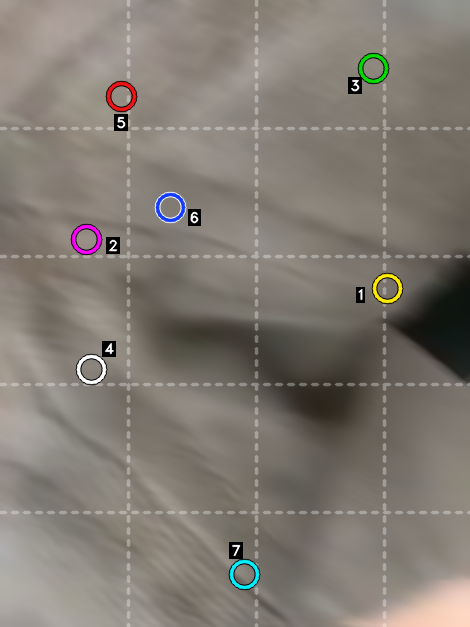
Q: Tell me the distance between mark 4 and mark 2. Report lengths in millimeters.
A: Roughly 14 millimeters.
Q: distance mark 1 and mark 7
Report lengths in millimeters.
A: Roughly 36 millimeters.
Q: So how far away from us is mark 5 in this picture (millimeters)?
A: Roughly 74 millimeters.
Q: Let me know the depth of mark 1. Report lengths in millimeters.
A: Roughly 80 millimeters.
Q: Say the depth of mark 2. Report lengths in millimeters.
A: Roughly 78 millimeters.
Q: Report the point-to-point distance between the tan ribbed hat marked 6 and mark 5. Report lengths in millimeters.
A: Roughly 12 millimeters.
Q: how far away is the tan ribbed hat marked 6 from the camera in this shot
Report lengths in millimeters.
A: Roughly 76 millimeters.
